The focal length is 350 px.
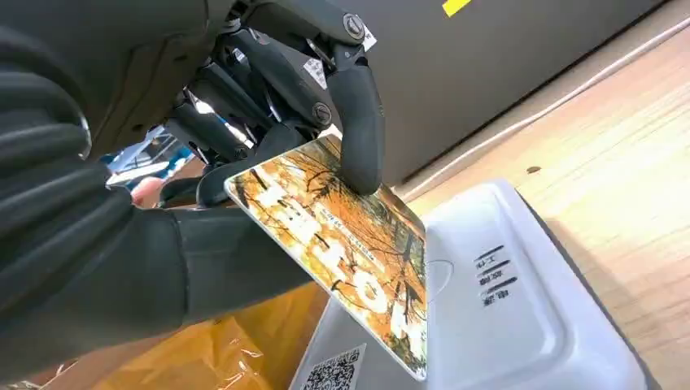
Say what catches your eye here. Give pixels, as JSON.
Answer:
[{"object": "orange card", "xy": [341, 253]}]

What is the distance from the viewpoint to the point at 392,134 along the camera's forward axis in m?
0.356
